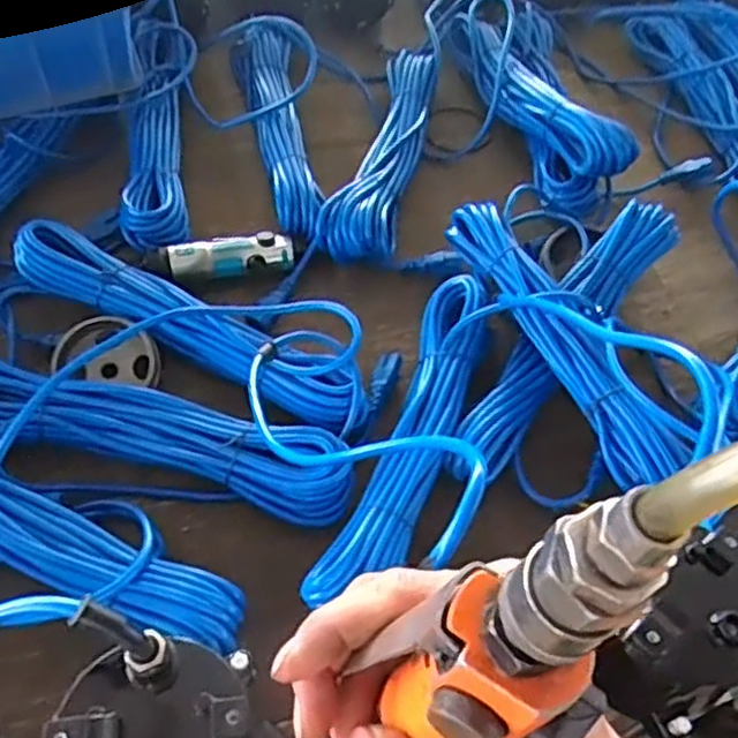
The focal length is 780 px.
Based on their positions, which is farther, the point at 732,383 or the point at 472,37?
the point at 472,37

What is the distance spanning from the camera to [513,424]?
0.685 m

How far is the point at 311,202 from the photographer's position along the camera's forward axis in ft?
2.674

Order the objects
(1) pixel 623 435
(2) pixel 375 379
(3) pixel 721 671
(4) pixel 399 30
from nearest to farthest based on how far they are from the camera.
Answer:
(3) pixel 721 671 < (1) pixel 623 435 < (2) pixel 375 379 < (4) pixel 399 30

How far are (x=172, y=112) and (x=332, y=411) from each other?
436 mm

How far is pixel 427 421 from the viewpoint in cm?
68.1

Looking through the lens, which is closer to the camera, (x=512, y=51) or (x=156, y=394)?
(x=156, y=394)

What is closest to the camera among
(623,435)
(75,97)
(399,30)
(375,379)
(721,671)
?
(721,671)

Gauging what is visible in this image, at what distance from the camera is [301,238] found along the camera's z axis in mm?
809

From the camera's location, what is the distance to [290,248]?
2.633 ft

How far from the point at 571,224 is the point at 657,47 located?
423mm

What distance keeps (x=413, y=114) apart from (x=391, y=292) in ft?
0.792

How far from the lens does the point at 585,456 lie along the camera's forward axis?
69.9 centimetres

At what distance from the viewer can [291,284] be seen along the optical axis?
80.2 cm

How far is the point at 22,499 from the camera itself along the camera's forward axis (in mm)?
585

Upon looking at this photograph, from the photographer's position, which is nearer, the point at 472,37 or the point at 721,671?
the point at 721,671

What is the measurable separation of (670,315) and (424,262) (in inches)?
10.17

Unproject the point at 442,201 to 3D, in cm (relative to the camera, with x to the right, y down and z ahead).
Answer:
(8.3, -19.1, 89.1)

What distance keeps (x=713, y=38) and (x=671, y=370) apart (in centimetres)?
55.6

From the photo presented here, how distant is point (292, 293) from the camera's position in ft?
2.631

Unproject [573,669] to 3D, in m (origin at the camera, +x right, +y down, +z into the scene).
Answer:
(0.048, 0.070, 0.182)

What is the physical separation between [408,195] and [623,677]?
2.078ft

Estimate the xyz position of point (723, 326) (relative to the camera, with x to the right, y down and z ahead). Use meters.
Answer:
(0.360, -0.043, 0.797)
